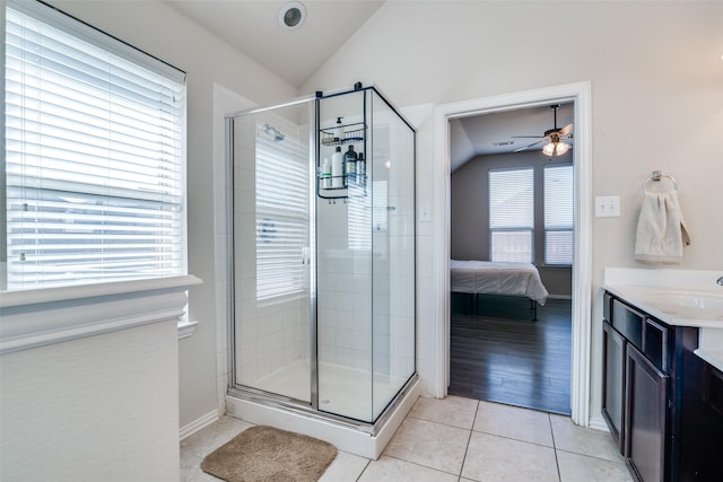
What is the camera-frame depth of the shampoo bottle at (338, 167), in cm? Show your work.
Edges: (337, 146), (337, 188)
True size across the line of sight ≈ 28.2 cm
Size in pixels = 188 − 146 = 42 px
Focal length ≈ 330 px
Distance from the camera = focal length × true size ÷ size in pixels = 330 × 28.2 ÷ 42 = 221.6 cm
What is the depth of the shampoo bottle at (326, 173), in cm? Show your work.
Edges: (326, 157), (326, 189)
True size across the line of sight ≈ 21.5 cm
Size in pixels = 189 − 157 = 32 px
Distance from the camera = focal length × true size ÷ size in pixels = 330 × 21.5 ÷ 32 = 221.7 cm
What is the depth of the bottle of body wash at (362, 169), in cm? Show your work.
Edges: (361, 152), (362, 187)
True size across the line of sight ≈ 23.4 cm
Size in pixels = √((362 − 361)² + (187 − 152)²) = 35 px
Distance from the camera = focal length × true size ÷ size in pixels = 330 × 23.4 ÷ 35 = 220.6 cm
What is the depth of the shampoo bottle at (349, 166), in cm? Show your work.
Edges: (349, 145), (351, 182)
True size across the line of sight ≈ 24.5 cm
Size in pixels = √((351 − 349)² + (182 − 145)²) = 37 px
Distance from the camera = focal length × true size ÷ size in pixels = 330 × 24.5 ÷ 37 = 218.5 cm
